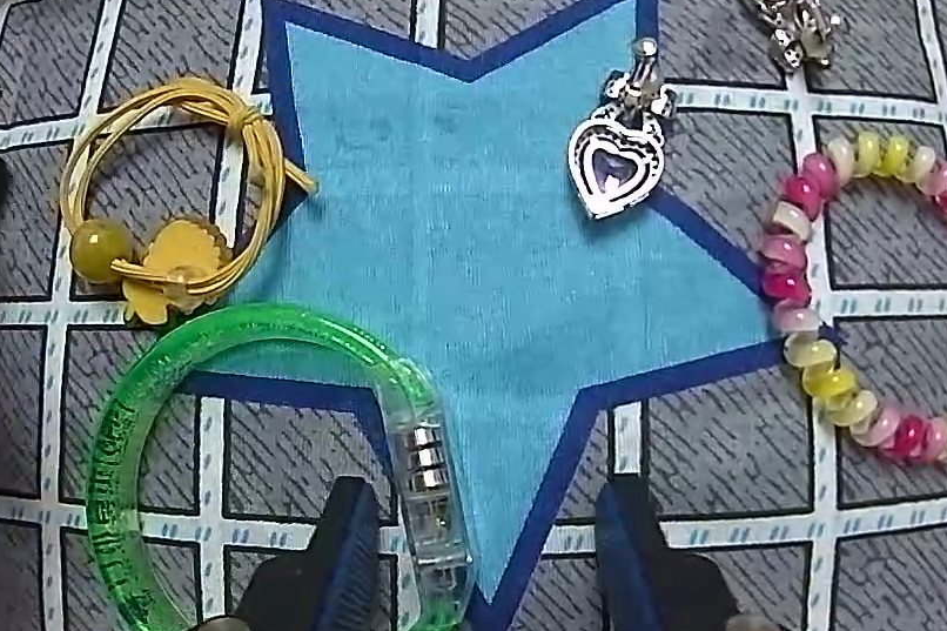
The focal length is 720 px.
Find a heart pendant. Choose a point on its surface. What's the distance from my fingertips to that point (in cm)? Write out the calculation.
Where the fingertips would meet: pixel (488, 516), depth ≈ 12.9 cm
Heart pendant: pixel (616, 163), depth ≈ 13.2 cm
Ahead = object depth − fingertip depth = 13.2 − 12.9 = 0.3 cm
Right of the fingertips ≈ 2.4 cm
Down from the fingertips ≈ -6.5 cm
Distance = √(ahead² + right² + down²) = √(0.3² + 2.4² + (-6.5)²) = 6.9 cm
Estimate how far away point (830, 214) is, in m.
0.132
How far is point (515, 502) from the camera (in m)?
0.126
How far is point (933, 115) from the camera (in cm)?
13.4
